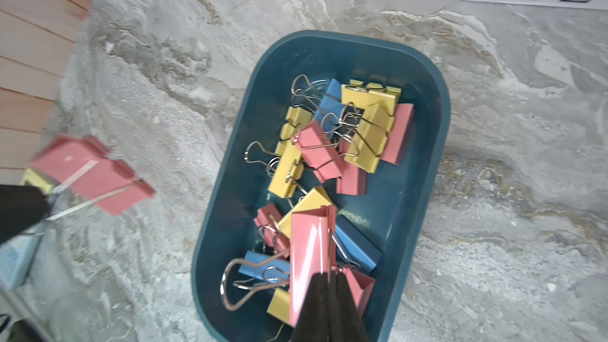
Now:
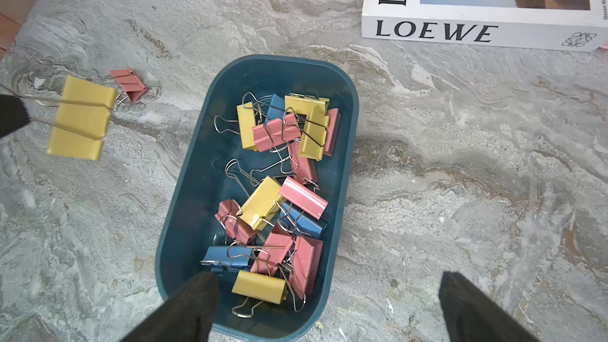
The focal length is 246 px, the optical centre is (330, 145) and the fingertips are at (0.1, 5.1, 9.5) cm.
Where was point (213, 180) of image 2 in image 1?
[256, 178]
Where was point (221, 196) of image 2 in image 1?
[264, 196]
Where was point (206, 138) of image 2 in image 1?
[247, 133]
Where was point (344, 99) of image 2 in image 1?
[422, 91]
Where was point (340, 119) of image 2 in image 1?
[414, 118]
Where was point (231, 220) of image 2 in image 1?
[270, 231]
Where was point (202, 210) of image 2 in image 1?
[242, 211]
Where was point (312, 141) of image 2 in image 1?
[366, 147]
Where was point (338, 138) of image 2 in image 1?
[408, 146]
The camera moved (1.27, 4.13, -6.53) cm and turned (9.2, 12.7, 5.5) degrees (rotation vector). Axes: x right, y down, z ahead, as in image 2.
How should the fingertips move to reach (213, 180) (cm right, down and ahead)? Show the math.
Same point in image 1: (256, 178)
Lens distortion: small
Corrected for the turn = (256, 178) rotated by (-9.2, -12.7, -5.5) degrees = (193, 236)
Disparity in y = 236 − 180 = 56 px
Pixels from centre = 236 − 145 = 91 px
Depth = (focal length × move down − pixels from centre × move ahead) ÷ disparity = (246 × 4.13 − 91 × (-6.53)) ÷ 56 = (1015.98 − (-594.23)) ÷ 56 = 1610.21 ÷ 56 = 28.8 cm
Right of the camera ≈ -13.6 cm
Down from the camera ≈ 3.9 cm
Offset = (right, down, depth) − fingertips = (-13.6, 3.9, 28.8) − (0.1, 5.1, 9.5) = (-13.7, -1.2, 19.3) cm
Between the fingers? no
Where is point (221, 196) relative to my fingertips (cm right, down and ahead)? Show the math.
Same point in image 1: (264, 196)
Lens distortion: small
Corrected for the turn = (264, 196) rotated by (-9.2, -12.7, -5.5) degrees = (203, 256)
Disparity in y = 256 − 196 = 60 px
Pixels from centre = 256 − 145 = 111 px
Depth = (focal length × move down − pixels from centre × move ahead) ÷ disparity = (246 × 4.13 − 111 × (-6.53)) ÷ 60 = (1015.98 − (-724.83)) ÷ 60 = 1740.81 ÷ 60 = 29.0 cm
Right of the camera ≈ -12.8 cm
Down from the camera ≈ 5.7 cm
Offset = (right, down, depth) − fingertips = (-12.8, 5.7, 29.0) − (0.1, 5.1, 9.5) = (-12.9, 0.6, 19.5) cm
Between the fingers? no
